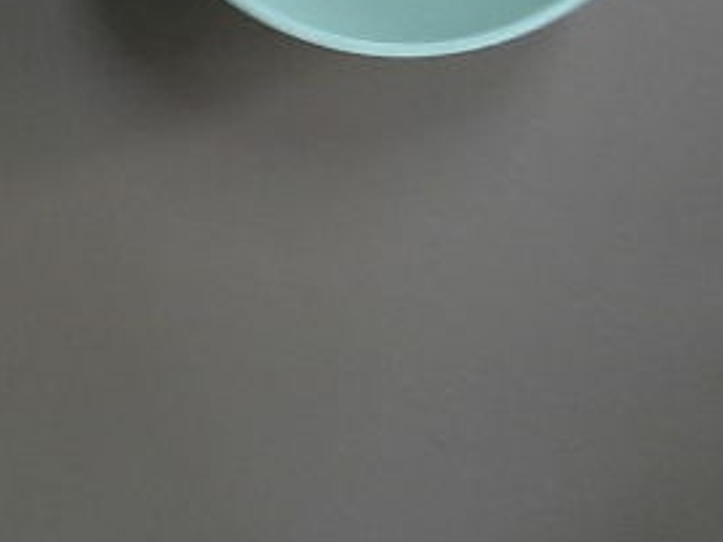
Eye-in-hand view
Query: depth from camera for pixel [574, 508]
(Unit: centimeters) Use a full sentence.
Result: In camera coordinates, pixel [574, 508] has a depth of 35.3 centimeters.
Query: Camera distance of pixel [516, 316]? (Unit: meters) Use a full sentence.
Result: Pixel [516, 316] has a depth from the camera of 0.345 meters.
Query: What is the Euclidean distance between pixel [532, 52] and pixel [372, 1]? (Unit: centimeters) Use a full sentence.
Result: The 3D distance between pixel [532, 52] and pixel [372, 1] comes to 6.1 centimeters.
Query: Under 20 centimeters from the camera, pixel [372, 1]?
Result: No.
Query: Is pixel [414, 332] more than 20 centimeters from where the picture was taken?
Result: Yes.
